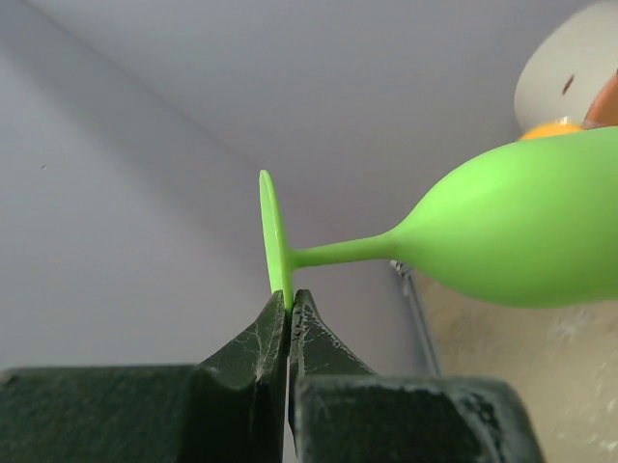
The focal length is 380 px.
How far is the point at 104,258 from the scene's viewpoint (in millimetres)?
420

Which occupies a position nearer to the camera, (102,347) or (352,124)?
(102,347)

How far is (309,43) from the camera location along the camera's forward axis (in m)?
0.637

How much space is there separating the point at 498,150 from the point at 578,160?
30 millimetres

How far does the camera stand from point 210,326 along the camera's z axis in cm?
46.3

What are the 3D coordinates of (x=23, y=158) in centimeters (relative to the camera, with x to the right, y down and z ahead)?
(-33.0, -8.7, 42.2)

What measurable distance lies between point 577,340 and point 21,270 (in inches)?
27.89

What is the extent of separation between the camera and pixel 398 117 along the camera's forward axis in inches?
28.44

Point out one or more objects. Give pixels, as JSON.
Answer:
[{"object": "bright green plastic wine glass", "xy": [512, 236]}]

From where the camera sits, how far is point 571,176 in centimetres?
13.8

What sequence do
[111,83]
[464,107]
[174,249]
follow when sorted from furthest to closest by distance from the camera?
1. [464,107]
2. [111,83]
3. [174,249]

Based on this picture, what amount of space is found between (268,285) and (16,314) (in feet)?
1.061

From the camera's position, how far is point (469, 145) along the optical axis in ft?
2.507

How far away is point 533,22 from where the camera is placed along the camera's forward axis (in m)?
0.624

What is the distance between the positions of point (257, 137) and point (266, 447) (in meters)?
0.723

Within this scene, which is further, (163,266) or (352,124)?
(352,124)

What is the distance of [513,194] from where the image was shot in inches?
5.58

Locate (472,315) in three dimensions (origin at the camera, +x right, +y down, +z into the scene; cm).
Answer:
(29.9, 15.3, 70.4)
